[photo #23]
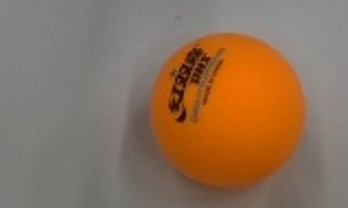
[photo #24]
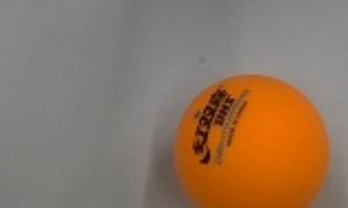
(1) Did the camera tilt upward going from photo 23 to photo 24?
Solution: yes
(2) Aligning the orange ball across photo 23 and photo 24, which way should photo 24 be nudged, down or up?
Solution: up
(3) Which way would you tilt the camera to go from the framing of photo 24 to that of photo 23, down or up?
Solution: down
